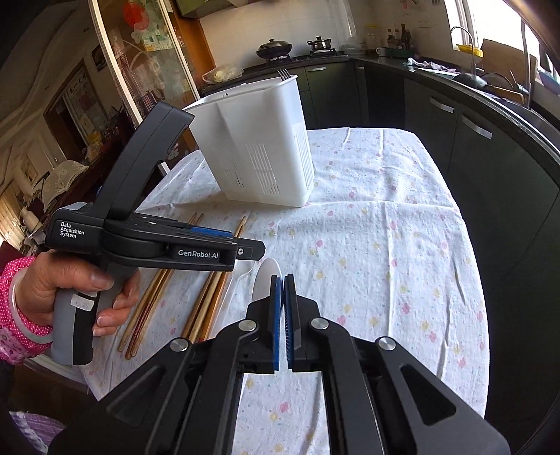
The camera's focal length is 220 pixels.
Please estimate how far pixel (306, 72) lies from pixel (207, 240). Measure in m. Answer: Just about 1.786 metres.
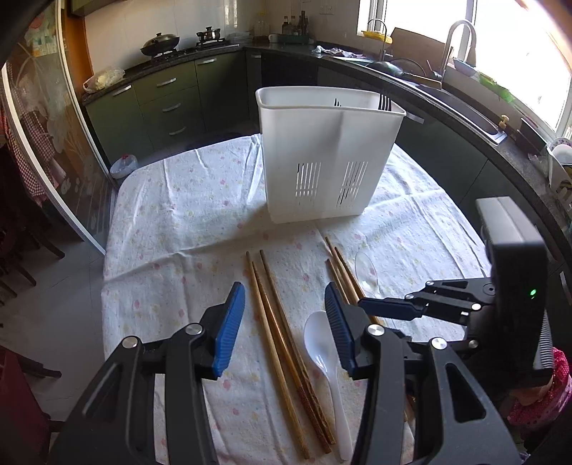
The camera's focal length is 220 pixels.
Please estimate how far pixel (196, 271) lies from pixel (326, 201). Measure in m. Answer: Just about 0.177 metres.
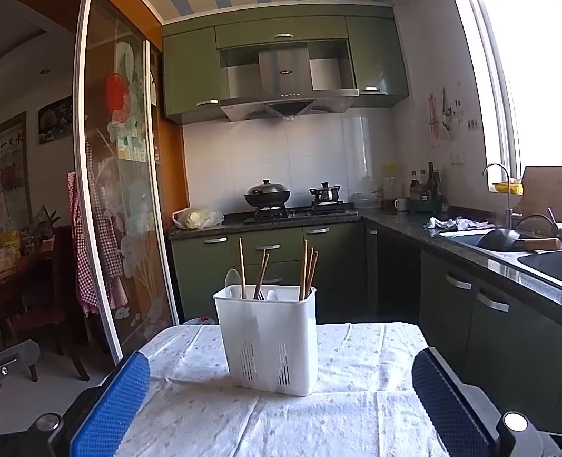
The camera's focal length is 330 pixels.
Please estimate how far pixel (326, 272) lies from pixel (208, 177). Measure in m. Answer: Just about 1.224 metres.
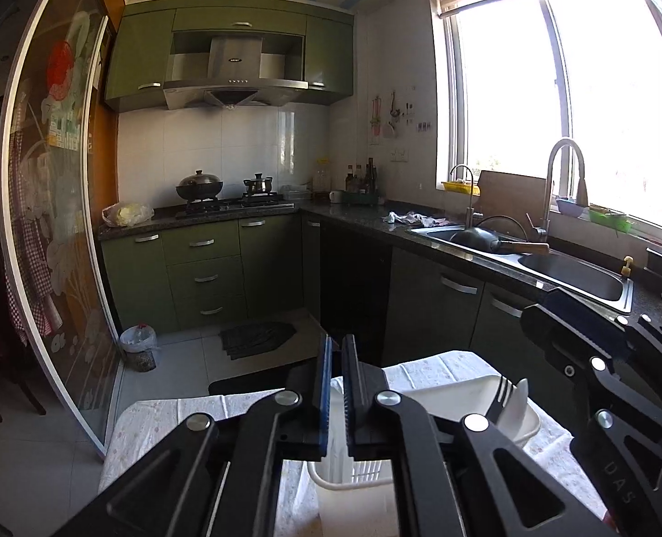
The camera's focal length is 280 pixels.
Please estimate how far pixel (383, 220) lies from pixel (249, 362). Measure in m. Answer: Just about 1.066 metres.
